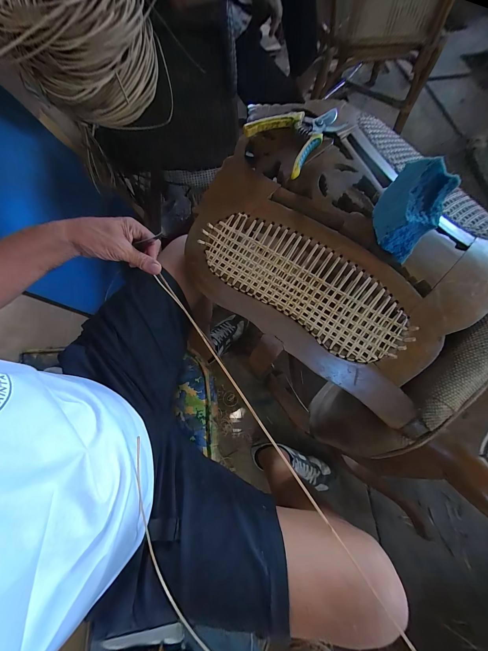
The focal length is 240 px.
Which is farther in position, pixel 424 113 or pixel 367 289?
pixel 424 113

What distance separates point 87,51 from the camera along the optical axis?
0.377m

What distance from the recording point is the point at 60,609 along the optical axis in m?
0.212

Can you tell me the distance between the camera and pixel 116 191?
916 millimetres

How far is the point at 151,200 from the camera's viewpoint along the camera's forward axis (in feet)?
3.374

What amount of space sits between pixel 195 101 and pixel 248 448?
1.190 m

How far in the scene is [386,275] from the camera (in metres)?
0.381

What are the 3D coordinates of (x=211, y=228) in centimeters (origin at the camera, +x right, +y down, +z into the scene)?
(-5.9, -17.8, 43.6)

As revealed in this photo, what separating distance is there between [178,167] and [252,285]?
3.376 feet

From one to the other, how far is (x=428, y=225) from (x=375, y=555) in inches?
18.26

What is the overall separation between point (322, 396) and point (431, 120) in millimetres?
1447

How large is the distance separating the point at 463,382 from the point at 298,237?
12.91 inches

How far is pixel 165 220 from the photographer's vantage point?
3.333ft

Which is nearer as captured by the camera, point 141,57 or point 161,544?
point 161,544

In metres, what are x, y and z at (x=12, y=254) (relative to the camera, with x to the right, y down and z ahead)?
(-0.317, -0.097, 0.325)

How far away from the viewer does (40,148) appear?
2.655 ft

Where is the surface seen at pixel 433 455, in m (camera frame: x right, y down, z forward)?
(0.288, 0.198, 0.361)

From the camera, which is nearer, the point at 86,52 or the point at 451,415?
the point at 451,415

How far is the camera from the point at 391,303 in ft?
1.226

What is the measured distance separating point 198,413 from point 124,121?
2.204 feet

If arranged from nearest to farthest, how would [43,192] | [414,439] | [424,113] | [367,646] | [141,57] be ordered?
[367,646] < [414,439] < [141,57] < [43,192] < [424,113]

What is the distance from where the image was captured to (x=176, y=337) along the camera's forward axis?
0.503 metres

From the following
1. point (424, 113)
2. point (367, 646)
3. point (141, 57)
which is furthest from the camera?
point (424, 113)
